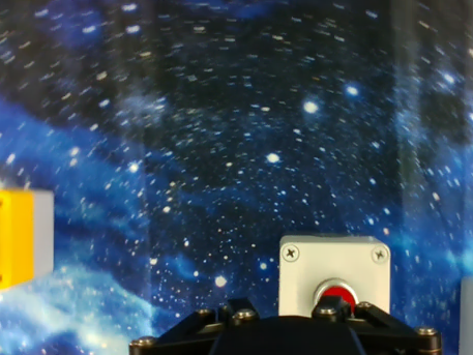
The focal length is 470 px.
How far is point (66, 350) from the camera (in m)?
0.396
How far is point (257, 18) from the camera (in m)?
0.395
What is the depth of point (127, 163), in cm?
39.5
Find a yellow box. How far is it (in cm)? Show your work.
Pixel: (13, 211)
Opposite edges: (3, 190), (3, 289)
Apparent size = 289 − 190 = 99 px
Actual size ≈ 6.9 cm
Distance from the camera = focal length × actual size / apparent size = 470 × 6.9 / 99 = 32.8 cm
